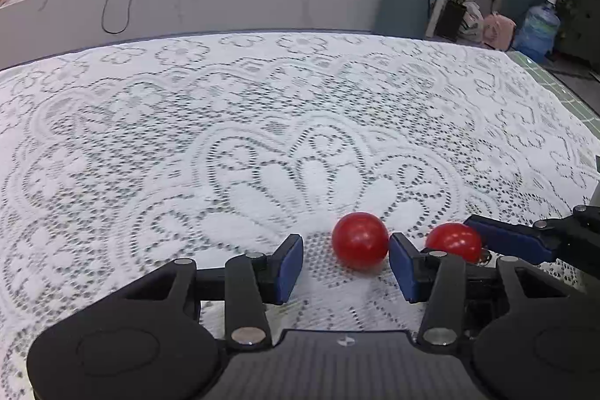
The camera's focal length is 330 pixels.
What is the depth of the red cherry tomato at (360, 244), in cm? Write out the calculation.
Actual span ~ 2.9 cm
Edge pixels: (360, 212), (360, 269)
Apparent span = 269 - 212 = 57 px
Depth = focal length * actual span / apparent span = 330 * 2.9 / 57 = 16.8 cm
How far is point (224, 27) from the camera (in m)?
1.263
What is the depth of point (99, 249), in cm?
14.0
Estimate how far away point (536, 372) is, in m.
0.043
